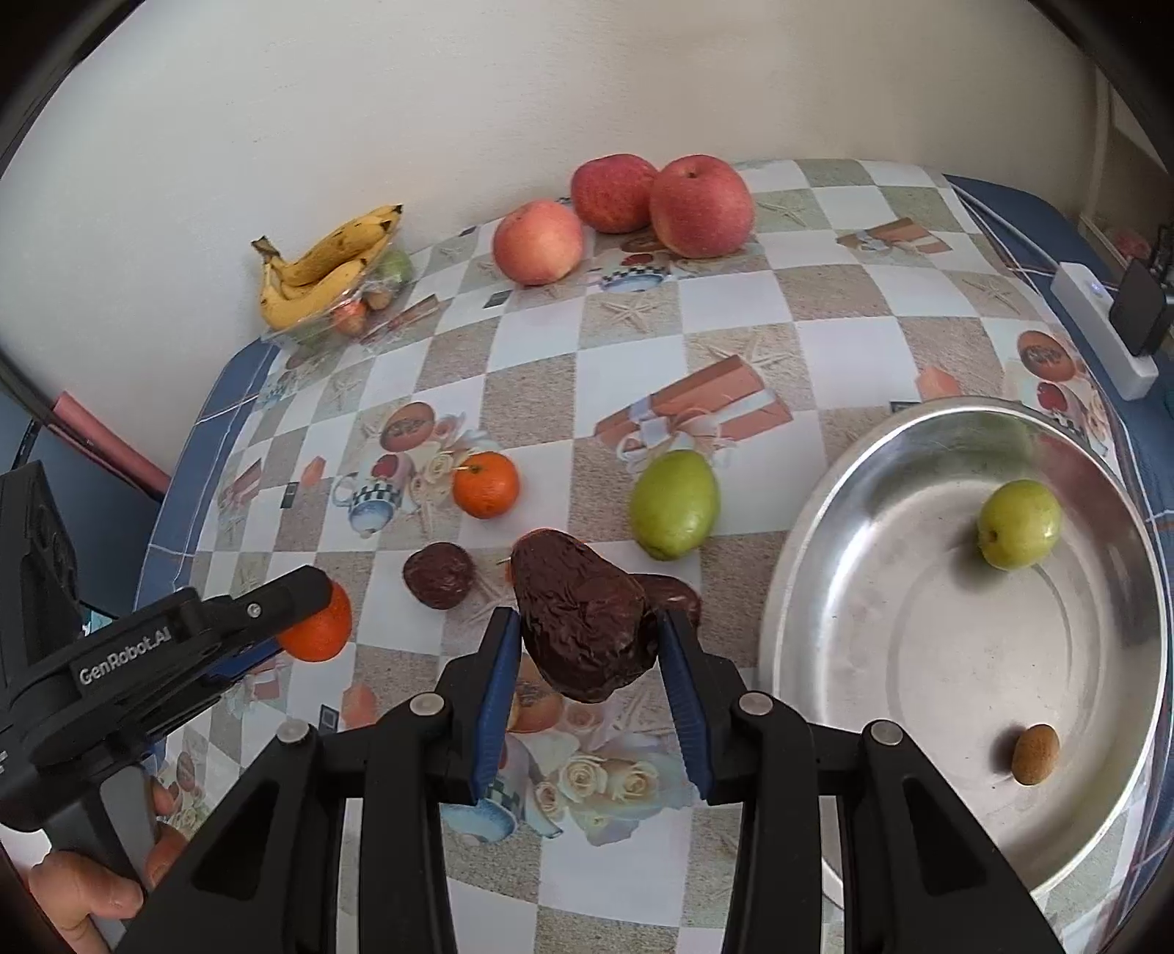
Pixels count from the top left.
A robot must reject the incorrect claim about distance to the camera. Which does it reject: the dark wrinkled avocado is nearer or the green pear is nearer?
Answer: the green pear is nearer
Looking at this photo's reflection in a mirror, which side of the picture is the metal bowl @ (844, 529) on, left or right?
Answer: left
